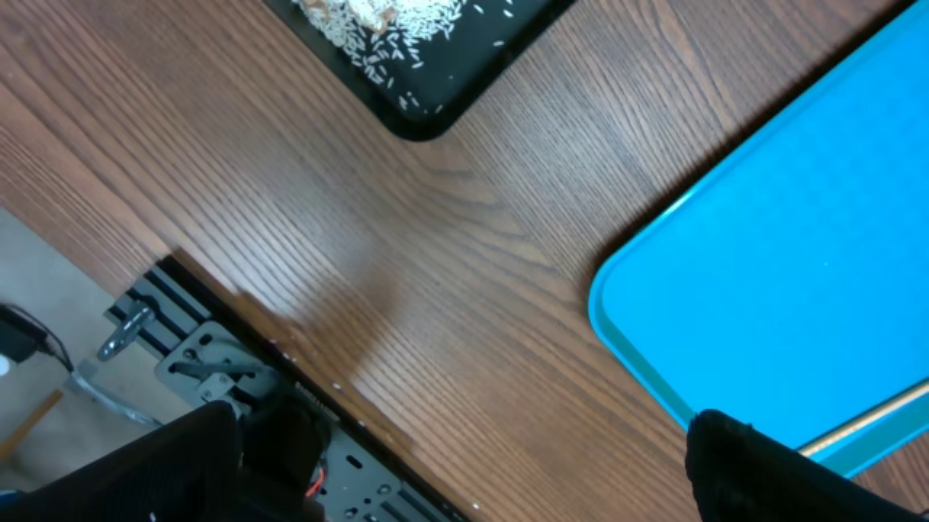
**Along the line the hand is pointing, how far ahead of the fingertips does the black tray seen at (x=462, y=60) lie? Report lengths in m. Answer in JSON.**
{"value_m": 0.252}

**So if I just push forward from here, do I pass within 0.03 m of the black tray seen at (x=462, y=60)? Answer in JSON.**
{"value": false}

